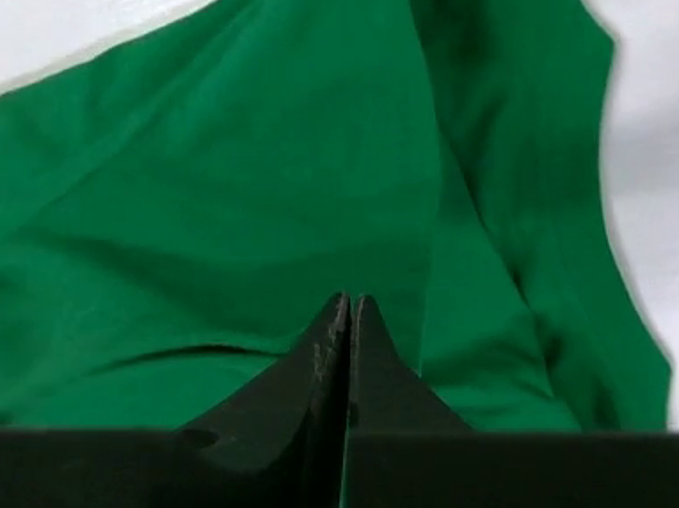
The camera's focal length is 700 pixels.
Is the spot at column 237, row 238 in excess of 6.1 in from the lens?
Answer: yes
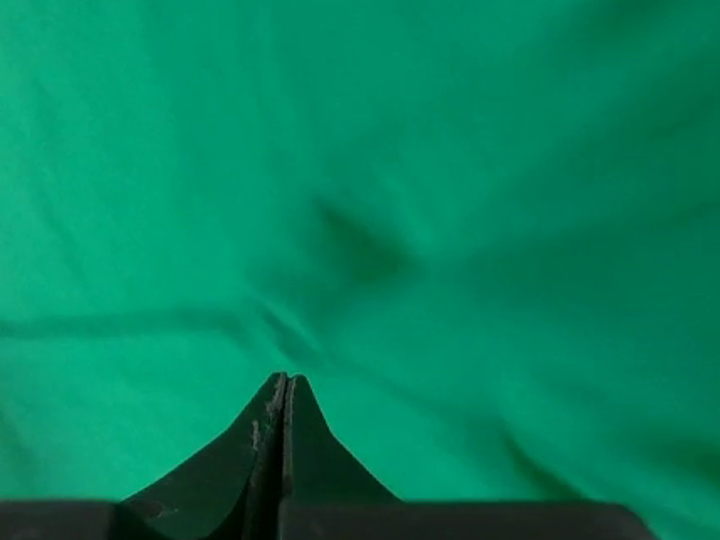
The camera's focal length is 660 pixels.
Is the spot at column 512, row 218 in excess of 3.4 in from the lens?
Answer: yes
